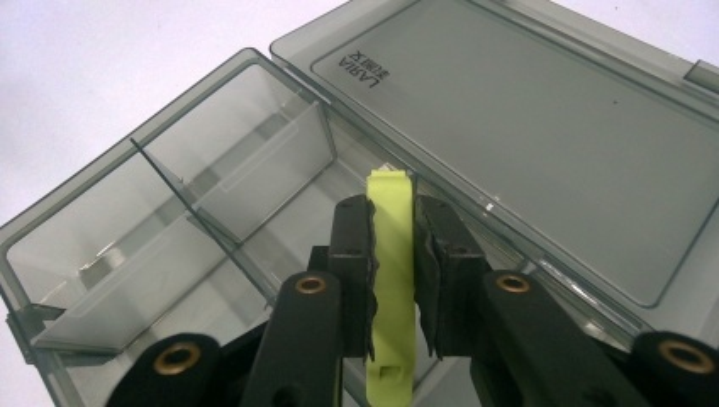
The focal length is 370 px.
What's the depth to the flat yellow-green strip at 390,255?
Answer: 0.092 m
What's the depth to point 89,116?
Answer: 0.215 m
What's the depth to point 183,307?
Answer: 0.157 m
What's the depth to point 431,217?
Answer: 0.087 m
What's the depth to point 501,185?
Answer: 0.161 m
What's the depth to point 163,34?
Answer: 0.239 m
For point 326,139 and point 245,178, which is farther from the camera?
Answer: point 326,139
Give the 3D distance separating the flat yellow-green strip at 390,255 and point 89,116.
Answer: 0.217 m
